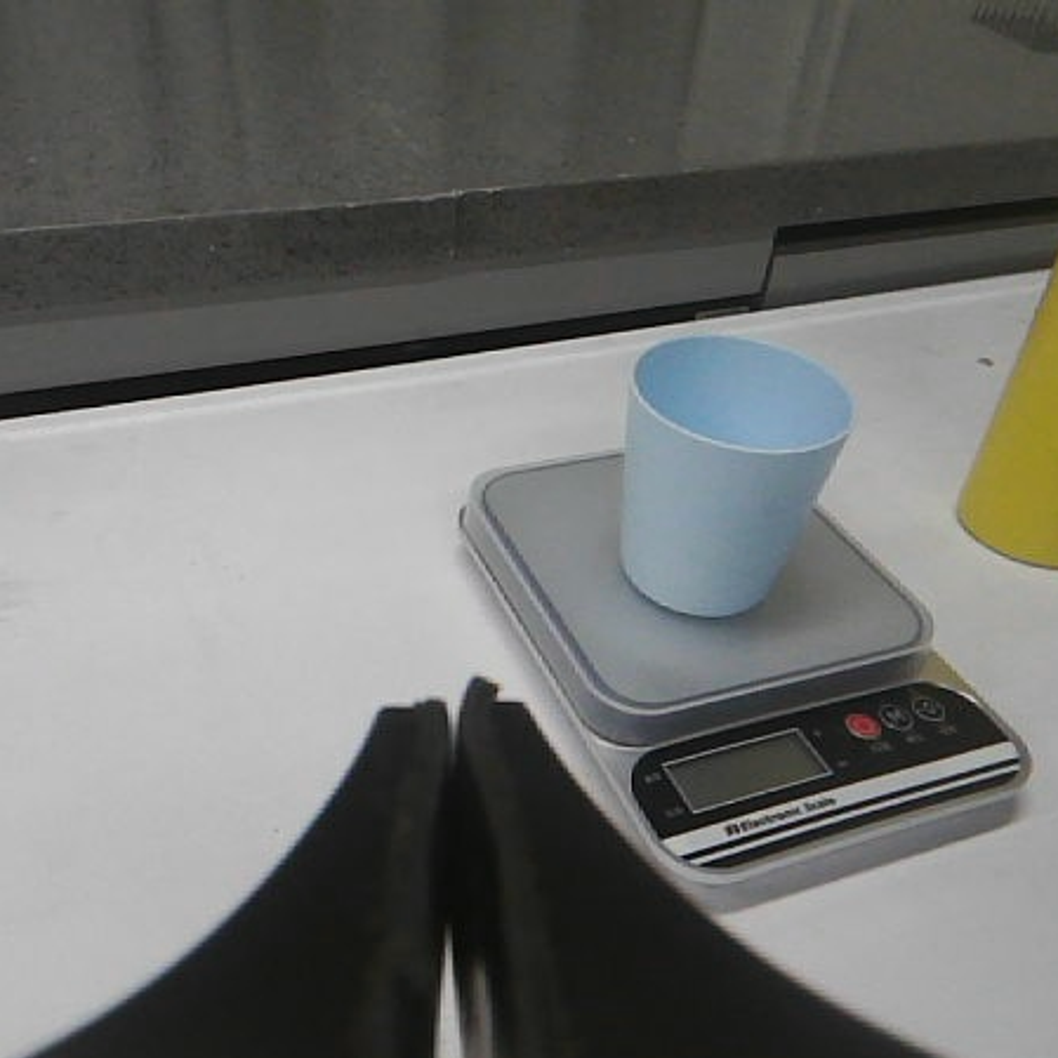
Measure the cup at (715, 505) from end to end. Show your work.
Real size ~ 10.2 cm
Opposite edges: (688, 614), (756, 342)
Size in pixels = sqrt((756 - 688)**2 + (614 - 342)**2) = 280 px
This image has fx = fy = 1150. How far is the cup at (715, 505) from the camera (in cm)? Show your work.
Distance from the camera = focal length * real size / size in pixels = 1150 * 10.2 / 280 = 41.9 cm
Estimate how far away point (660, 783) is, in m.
0.380
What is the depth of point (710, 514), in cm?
38.5
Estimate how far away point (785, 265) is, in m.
0.713
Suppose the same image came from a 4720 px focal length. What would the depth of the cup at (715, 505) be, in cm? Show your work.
Distance from the camera = focal length * real size / size in pixels = 4720 * 10.2 / 280 = 171.9 cm
